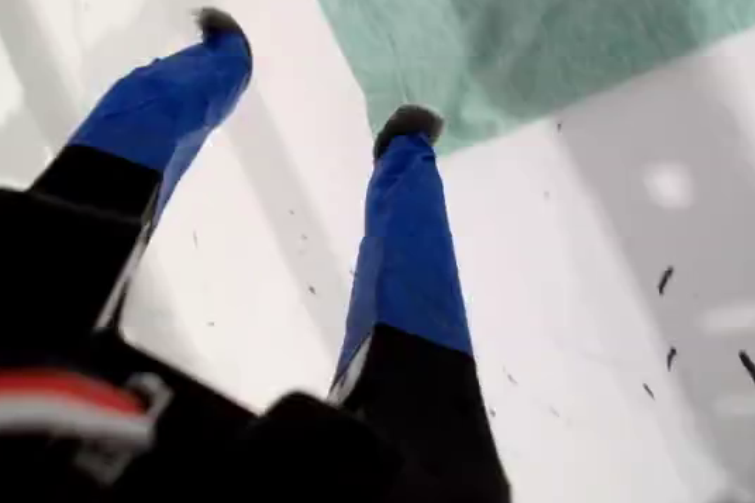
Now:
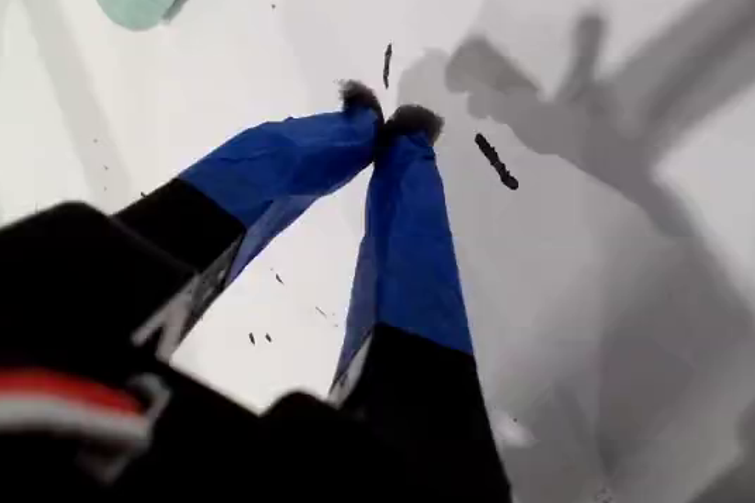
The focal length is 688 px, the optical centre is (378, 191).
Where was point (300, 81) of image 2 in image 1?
[604, 240]
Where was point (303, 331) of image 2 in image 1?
[557, 403]
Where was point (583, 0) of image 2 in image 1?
out of view
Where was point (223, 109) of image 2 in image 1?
[504, 231]
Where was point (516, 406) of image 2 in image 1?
out of view
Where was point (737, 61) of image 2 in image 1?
out of view
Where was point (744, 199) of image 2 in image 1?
out of view
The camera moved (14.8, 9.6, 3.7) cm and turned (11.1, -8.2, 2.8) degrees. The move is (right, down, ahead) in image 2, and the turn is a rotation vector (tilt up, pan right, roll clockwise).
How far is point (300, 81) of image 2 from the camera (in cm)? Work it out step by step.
Same point in image 1: (604, 240)
Lens distortion: small
With the camera's turn undone = (604, 240) rotated by (-11.1, 8.2, -2.8) degrees = (735, 370)
Shift in x = 735 - 300 = 435 px
Pixels from centre = 735 - 378 = 357 px
Depth = (focal length · move right - pixels from centre · move ahead) / shift = (688 · 14.8 - 357 · 3.7) / 435 = (10182.4 - 1320.9) / 435 = 8861.5 / 435 = 20.4 cm
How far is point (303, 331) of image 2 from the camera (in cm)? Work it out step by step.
Same point in image 1: (557, 403)
Lens distortion: small
With the camera's turn undone = (557, 403) rotated by (-11.1, 8.2, -2.8) degrees = (704, 564)
Shift in x = 704 - 303 = 401 px
Pixels from centre = 704 - 378 = 326 px
Depth = (focal length · move right - pixels from centre · move ahead) / shift = (688 · 14.8 - 326 · 3.7) / 401 = (10182.4 - 1206.2) / 401 = 8976.2 / 401 = 22.4 cm
